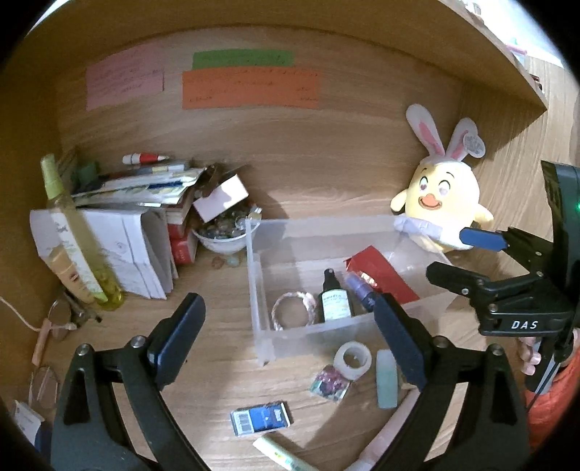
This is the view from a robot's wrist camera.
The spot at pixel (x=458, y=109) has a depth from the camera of 13 in.
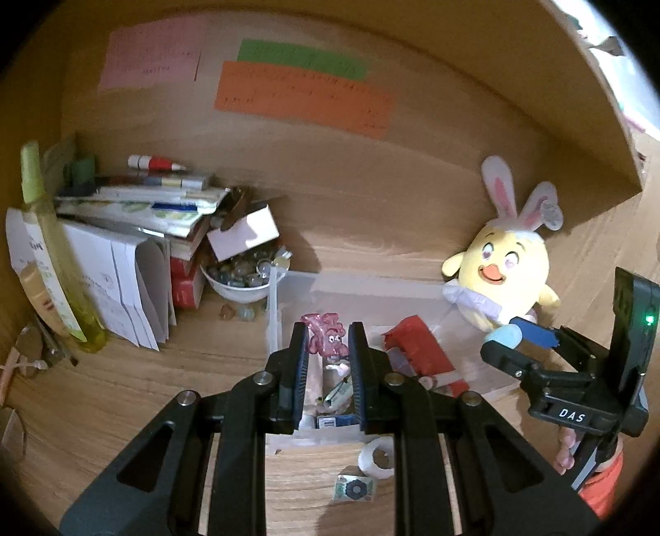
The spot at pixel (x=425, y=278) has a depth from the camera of 17 in.
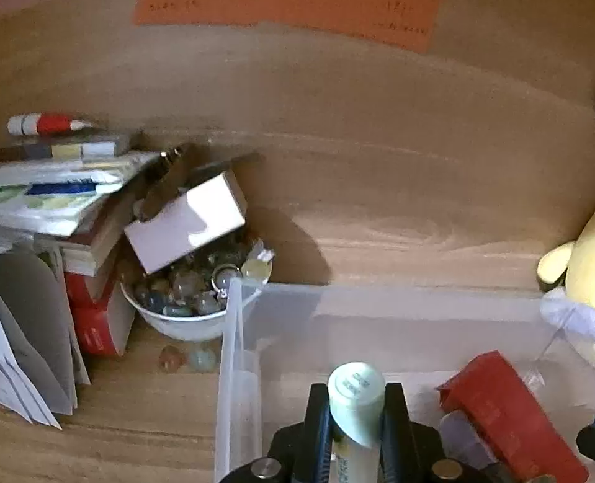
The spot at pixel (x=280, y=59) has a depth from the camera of 10 in.
